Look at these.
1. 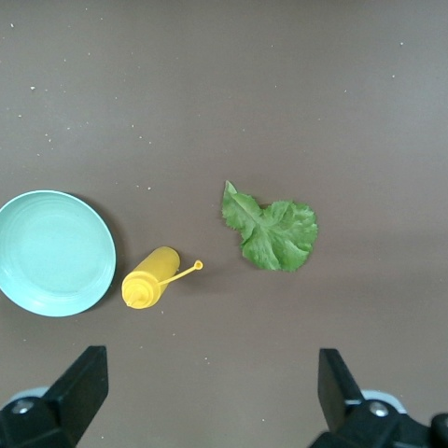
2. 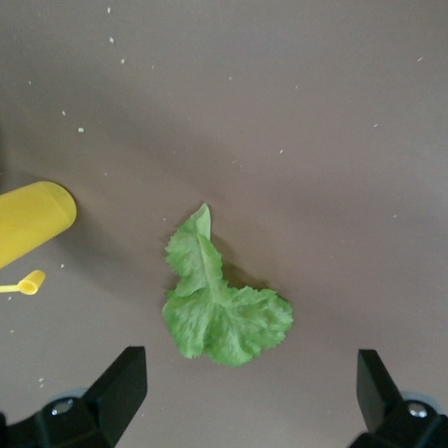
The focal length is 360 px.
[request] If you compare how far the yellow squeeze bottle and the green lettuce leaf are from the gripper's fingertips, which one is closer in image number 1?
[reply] yellow squeeze bottle
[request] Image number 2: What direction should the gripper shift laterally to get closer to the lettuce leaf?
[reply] left
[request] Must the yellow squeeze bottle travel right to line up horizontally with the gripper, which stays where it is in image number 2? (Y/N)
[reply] Y.
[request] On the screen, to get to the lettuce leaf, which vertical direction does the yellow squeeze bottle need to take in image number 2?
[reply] down
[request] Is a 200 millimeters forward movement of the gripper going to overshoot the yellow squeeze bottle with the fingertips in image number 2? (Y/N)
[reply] Y.
